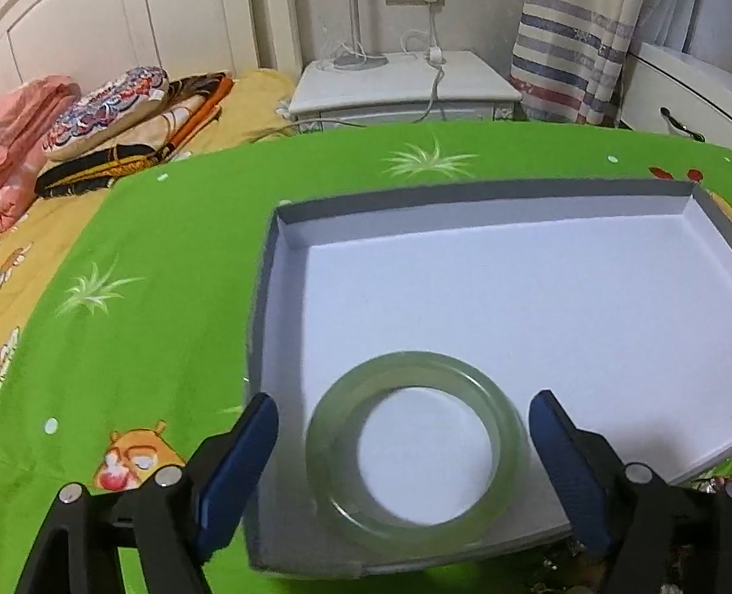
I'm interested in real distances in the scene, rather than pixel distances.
What's the distance between pixel (189, 109) and pixel (191, 39)? 14.1 in.
What depth would a depth sensor at the camera report for pixel (336, 549)? 4.3 in.
Depth reading at pixel (189, 109)? 30.4 in.
